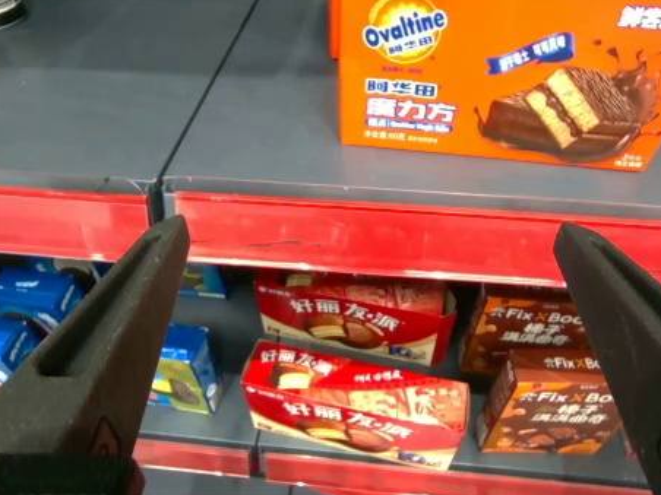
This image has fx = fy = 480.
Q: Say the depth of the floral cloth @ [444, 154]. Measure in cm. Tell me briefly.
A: I can't spot any floral cloth.
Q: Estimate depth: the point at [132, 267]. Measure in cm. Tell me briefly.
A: 10.2 centimeters from the camera.
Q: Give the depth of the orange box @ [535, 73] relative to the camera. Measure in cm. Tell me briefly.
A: Its depth is about 22.7 centimeters.
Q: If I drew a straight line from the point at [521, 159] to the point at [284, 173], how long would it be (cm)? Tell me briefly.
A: I get 13.2 centimeters.
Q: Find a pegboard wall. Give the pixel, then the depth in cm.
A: This photo doesn't show any pegboard wall.
